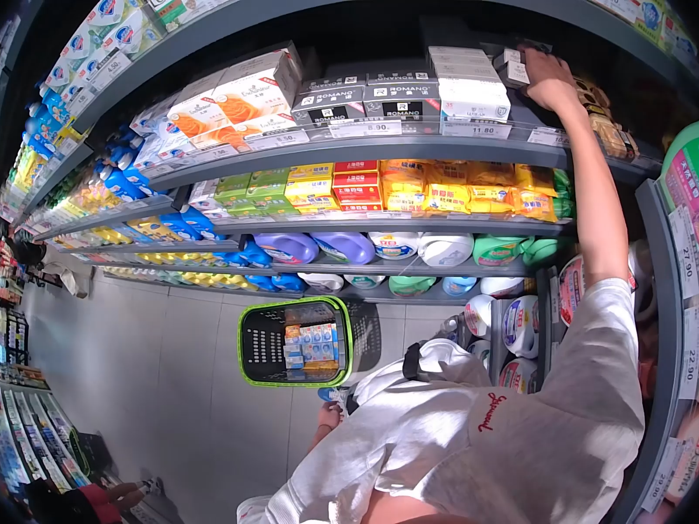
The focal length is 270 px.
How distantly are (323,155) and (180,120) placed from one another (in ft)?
0.92

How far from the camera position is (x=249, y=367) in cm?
109.9

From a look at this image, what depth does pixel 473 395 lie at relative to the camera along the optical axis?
25.6 cm

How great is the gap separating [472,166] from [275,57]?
44.7 centimetres

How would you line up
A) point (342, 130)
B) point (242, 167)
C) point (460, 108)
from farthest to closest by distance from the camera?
point (242, 167) > point (342, 130) > point (460, 108)

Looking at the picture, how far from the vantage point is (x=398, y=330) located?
139.6 cm

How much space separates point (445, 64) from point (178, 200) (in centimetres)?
66.3

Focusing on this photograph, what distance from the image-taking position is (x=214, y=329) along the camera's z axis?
1.59 metres

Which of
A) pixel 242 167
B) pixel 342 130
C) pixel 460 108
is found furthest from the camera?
pixel 242 167

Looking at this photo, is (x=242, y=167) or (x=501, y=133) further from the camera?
(x=242, y=167)

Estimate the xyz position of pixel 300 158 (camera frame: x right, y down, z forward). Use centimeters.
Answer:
(-10.3, -21.8, 53.0)

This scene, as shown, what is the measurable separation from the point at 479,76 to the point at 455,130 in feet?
0.33

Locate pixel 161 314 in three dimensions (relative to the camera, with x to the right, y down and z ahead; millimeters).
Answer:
(-1444, 407, 1671)

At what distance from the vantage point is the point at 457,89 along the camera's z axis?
0.911ft

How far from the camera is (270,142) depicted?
38.1 cm

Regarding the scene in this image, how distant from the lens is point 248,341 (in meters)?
1.16

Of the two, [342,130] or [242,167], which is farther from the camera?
[242,167]

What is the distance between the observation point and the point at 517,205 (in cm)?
49.3

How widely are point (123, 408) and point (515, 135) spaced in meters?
2.75

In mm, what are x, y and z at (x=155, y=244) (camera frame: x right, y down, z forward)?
(-851, -74, 954)

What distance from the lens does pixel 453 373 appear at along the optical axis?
1.475 feet

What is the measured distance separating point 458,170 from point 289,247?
613 millimetres
